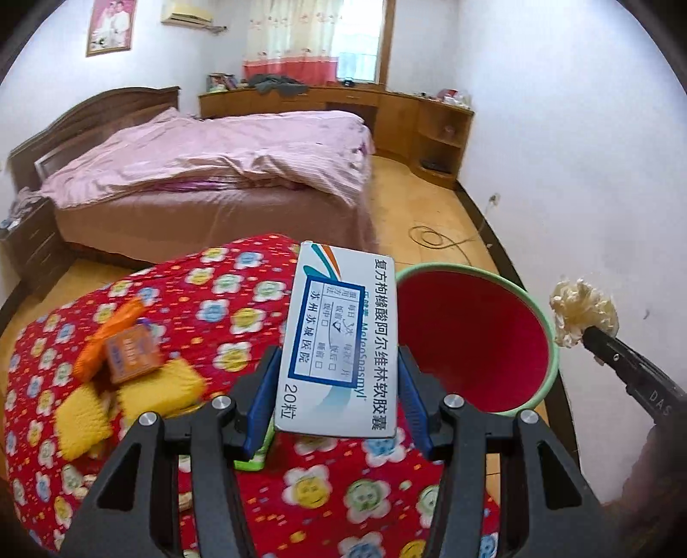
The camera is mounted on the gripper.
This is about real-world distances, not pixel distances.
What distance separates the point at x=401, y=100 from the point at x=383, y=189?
The real-world distance between the point at x=401, y=100 and the point at x=383, y=189 is approximately 1216 mm.

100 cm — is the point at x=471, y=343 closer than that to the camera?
yes

